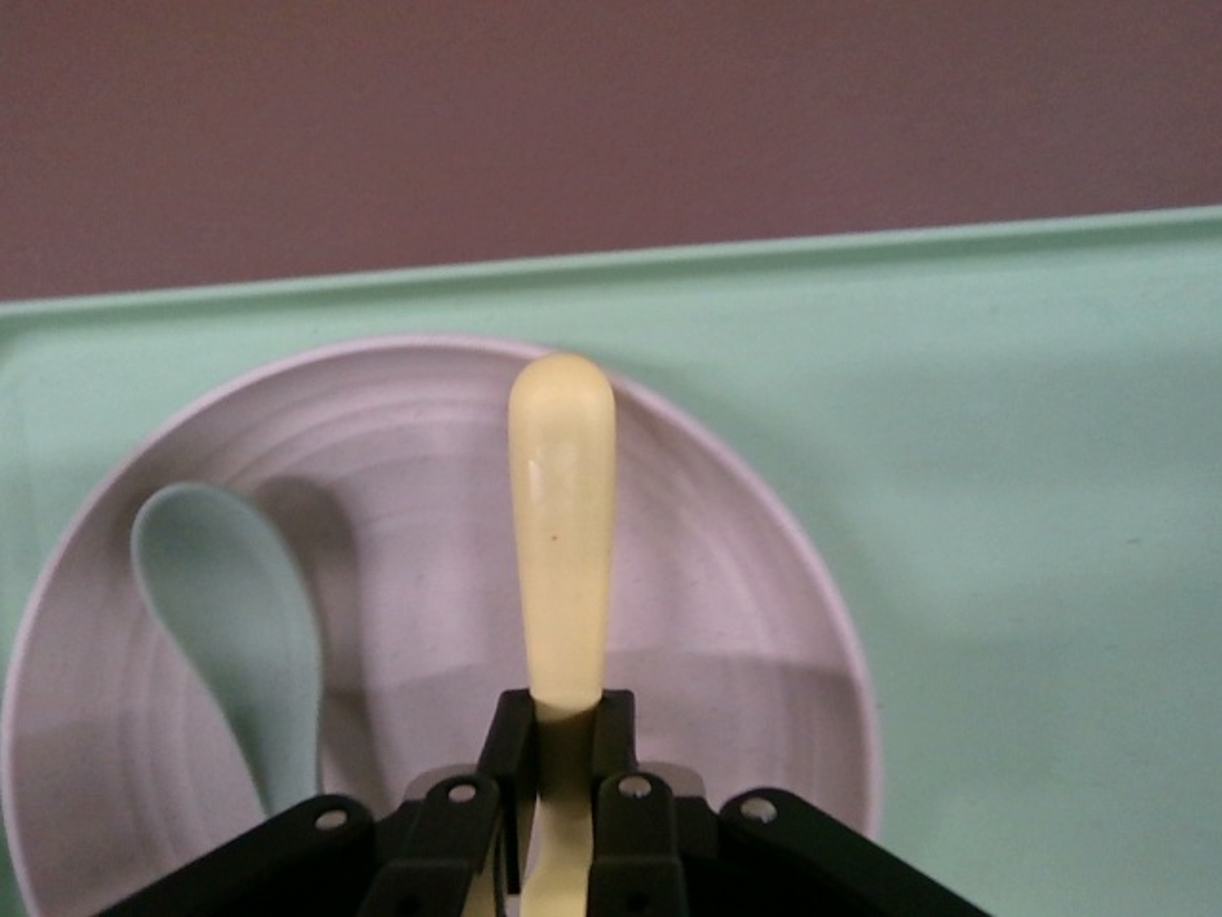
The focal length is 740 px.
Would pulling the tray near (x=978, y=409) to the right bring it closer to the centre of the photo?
no

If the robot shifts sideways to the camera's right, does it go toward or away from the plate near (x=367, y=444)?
away from

